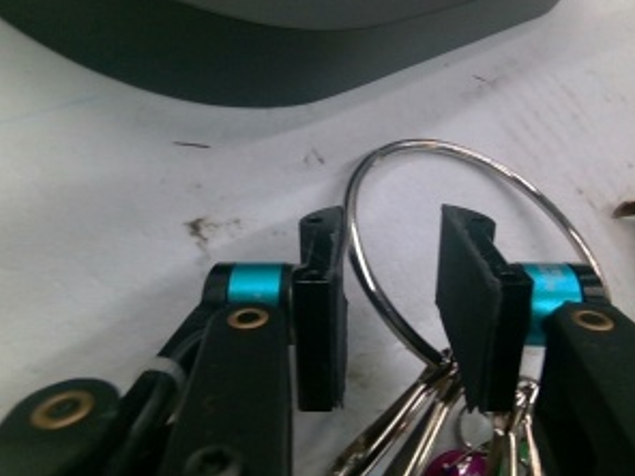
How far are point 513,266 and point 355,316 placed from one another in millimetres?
51

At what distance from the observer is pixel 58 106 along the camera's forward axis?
0.361 ft

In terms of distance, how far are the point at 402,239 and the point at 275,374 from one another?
0.08 meters

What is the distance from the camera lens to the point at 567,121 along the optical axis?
19.4cm

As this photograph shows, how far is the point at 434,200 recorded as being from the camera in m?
0.14

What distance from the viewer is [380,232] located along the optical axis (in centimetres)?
13.1

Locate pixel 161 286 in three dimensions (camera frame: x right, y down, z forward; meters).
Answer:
(-0.033, 0.010, 0.103)

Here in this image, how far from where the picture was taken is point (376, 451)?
93 mm

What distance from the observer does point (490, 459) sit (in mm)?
86

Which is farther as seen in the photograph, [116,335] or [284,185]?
[284,185]

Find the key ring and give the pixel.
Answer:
(455,200)

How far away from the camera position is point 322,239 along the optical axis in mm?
83

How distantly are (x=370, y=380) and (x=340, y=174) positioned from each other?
57mm

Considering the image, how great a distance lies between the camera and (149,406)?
62mm

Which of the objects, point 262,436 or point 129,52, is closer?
point 262,436

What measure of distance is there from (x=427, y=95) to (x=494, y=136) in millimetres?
30

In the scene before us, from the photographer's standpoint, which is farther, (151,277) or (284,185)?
(284,185)

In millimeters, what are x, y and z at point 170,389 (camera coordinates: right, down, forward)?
(-20, 21, 66)
